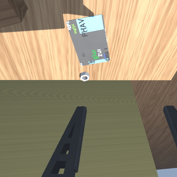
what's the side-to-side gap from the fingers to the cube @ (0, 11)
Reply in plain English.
Centering the tool tip on the cube @ (0, 11) calls for a sideways translation of 12.8 cm left.
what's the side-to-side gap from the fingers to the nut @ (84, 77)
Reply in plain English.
Centering the tool tip on the nut @ (84, 77) calls for a sideways translation of 5.7 cm left.
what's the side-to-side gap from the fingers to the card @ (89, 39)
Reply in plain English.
Centering the tool tip on the card @ (89, 39) calls for a sideways translation of 4.1 cm left.
